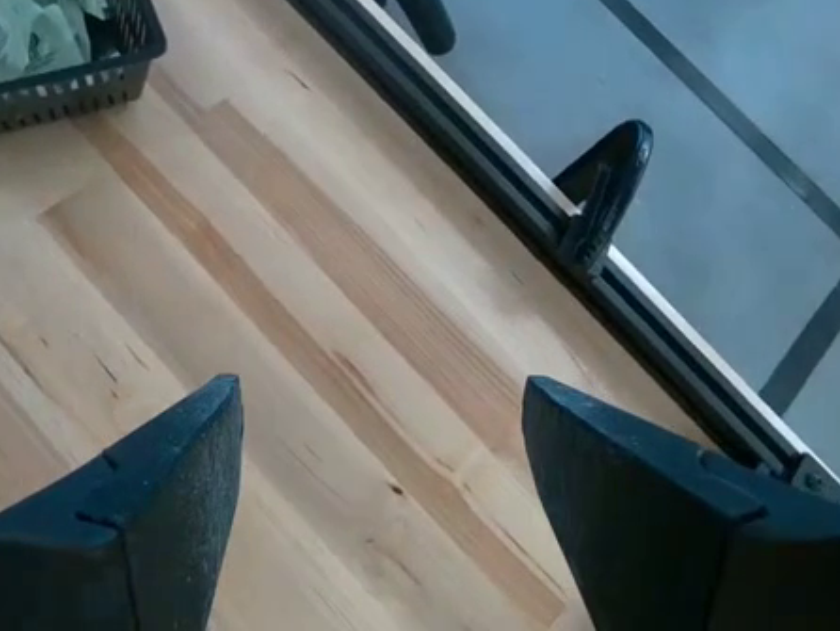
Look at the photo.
| TCP lateral offset to the black frame rail | 10.9 cm to the right |
| sideways alignment to the basket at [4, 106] | 15.2 cm to the left |
| tool-frame up/down offset to the basket | 3.9 cm up |
| the basket camera depth | 26.0 cm |
